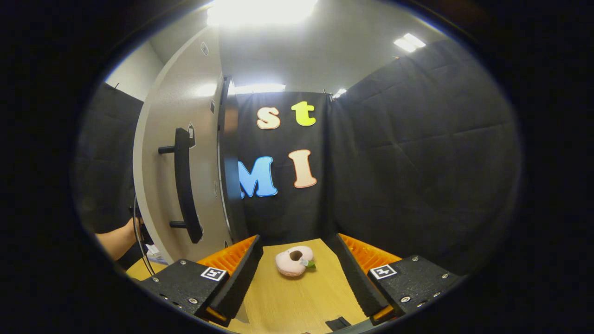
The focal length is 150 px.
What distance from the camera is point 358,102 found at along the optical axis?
0.910 metres

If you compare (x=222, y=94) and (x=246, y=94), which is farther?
(x=246, y=94)

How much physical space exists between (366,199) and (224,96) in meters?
0.913

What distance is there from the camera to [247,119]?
1.075 m

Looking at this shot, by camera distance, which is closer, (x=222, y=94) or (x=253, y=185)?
(x=222, y=94)

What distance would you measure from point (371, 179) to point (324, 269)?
24.29 inches

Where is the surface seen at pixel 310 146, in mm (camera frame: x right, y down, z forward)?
(95, -212, 1127)

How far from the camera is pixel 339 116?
108.9 centimetres

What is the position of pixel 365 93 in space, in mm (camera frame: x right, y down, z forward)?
(475, -613, 839)

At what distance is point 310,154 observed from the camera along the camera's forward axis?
3.651 ft

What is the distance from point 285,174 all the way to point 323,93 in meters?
0.979

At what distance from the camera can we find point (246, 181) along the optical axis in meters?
0.984

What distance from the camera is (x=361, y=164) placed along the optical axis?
874 millimetres

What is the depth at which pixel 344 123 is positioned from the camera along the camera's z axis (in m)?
1.034

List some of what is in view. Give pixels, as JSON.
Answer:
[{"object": "wooden table", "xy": [297, 306]}]

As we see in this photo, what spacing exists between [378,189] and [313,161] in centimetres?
53.0

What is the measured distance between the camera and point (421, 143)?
528 millimetres

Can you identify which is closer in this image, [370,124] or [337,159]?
[370,124]
